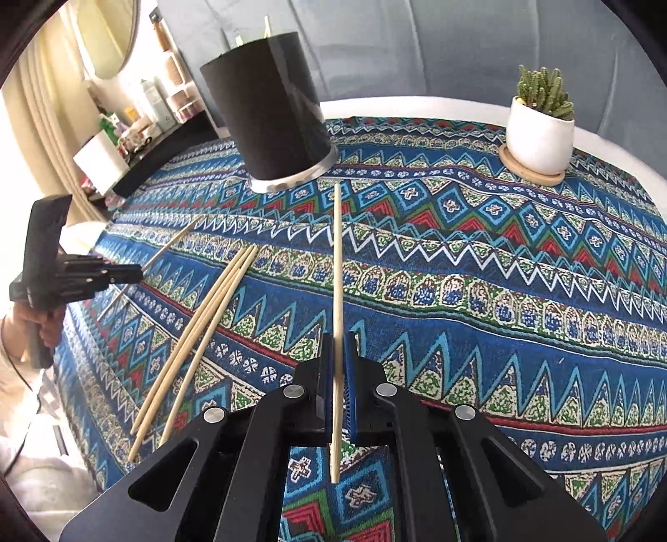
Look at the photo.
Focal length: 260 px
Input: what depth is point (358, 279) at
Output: Around 172mm
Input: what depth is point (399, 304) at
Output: Around 154mm
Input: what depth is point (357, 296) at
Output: Around 164mm
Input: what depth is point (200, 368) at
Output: Around 159mm
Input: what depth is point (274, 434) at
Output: Around 61mm
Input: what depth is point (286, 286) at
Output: Around 184mm
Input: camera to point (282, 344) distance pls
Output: Around 157mm
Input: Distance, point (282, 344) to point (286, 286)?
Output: Around 45mm
